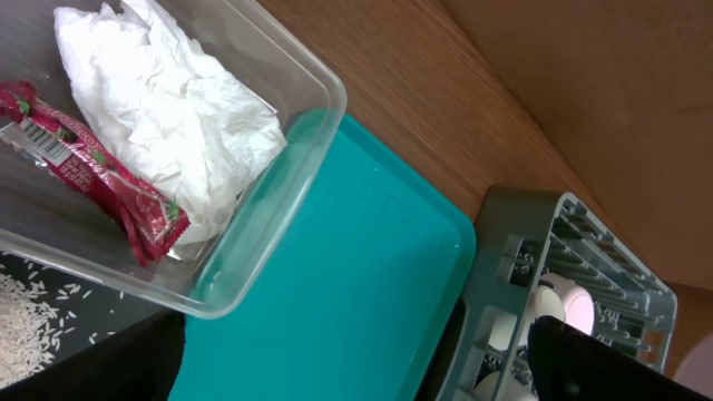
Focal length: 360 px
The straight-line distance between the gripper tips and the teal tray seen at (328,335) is 317 millimetres.
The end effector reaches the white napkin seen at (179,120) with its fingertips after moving 133 millimetres to the left, 8 millimetres up and 196 millimetres forward.
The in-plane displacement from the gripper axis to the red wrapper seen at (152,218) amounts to 146 millimetres to the left and 51 millimetres down.
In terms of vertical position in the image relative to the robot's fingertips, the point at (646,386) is further down.
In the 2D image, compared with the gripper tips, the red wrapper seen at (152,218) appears higher.
